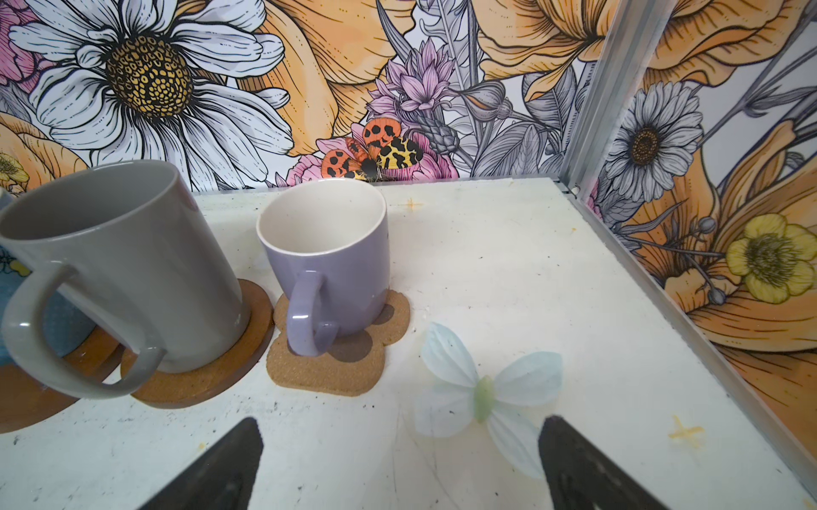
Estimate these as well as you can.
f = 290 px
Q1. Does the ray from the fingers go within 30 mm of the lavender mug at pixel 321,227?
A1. Nope.

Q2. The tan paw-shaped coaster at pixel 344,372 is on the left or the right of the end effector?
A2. Left, I think.

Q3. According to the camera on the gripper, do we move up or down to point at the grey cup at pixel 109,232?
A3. Move the hand up.

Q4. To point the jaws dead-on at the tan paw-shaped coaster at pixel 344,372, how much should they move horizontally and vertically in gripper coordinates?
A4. The gripper should go 38 mm left and 69 mm down.

